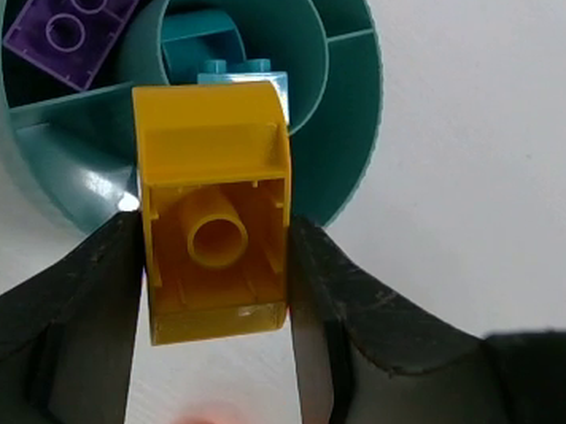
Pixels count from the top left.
Prompt: How much is the width of the yellow rectangular plastic brick at [212, 142]?
Response: 32 mm

Prompt: What depth would a depth sensor at the camera report for the purple lego at [81, 3]?
Response: 219 mm

Prompt: length the yellow rectangular plastic brick at [212, 142] please
Response: 57 mm

